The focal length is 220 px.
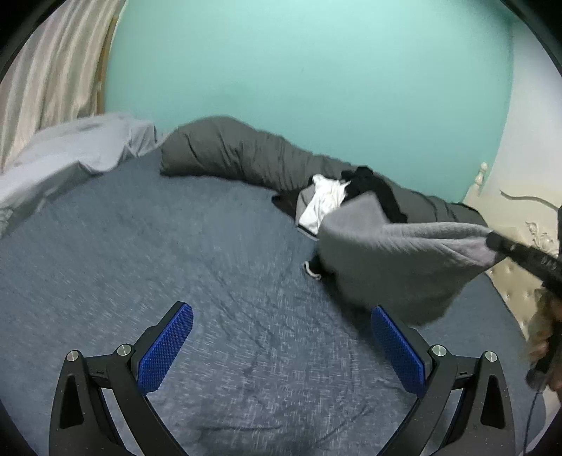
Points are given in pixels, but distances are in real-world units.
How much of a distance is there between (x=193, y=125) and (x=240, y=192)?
14.25 inches

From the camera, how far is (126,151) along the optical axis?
76.2 cm

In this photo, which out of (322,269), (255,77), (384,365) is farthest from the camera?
(255,77)

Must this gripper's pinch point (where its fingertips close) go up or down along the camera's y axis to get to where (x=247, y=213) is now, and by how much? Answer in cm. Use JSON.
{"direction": "up", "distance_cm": 11.8}

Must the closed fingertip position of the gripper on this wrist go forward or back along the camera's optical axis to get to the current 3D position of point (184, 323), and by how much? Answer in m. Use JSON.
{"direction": "back", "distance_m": 0.031}

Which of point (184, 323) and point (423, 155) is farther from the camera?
point (423, 155)

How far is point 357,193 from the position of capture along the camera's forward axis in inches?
25.67

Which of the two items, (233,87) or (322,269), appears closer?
(322,269)

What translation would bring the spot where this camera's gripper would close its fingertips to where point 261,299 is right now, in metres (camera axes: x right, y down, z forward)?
(-0.040, 0.089, 0.307)

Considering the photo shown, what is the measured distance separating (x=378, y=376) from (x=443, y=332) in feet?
1.03

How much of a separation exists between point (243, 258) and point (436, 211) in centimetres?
96.9

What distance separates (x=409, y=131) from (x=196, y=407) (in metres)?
1.40

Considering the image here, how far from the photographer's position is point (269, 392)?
11.29 inches

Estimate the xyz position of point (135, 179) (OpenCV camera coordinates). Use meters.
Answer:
(-0.560, -0.230, 0.670)

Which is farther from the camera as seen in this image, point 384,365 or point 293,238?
point 293,238

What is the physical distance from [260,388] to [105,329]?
0.28 m

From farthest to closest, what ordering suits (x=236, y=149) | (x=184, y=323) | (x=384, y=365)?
(x=236, y=149)
(x=384, y=365)
(x=184, y=323)

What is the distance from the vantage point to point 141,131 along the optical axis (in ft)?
2.78

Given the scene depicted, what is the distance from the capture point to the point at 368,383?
0.33m

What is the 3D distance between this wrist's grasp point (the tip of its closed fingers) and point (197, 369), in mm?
264

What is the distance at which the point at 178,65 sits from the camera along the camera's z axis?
859mm

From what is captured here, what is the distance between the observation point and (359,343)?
40.1cm

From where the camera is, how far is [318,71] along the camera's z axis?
860 millimetres

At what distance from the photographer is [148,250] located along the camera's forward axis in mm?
442

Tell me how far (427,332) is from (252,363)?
0.48 m

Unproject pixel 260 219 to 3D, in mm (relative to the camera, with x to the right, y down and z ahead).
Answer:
(-68, -64, 684)

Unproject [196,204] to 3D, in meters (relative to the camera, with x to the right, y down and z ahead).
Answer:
(-0.273, -0.113, 0.657)
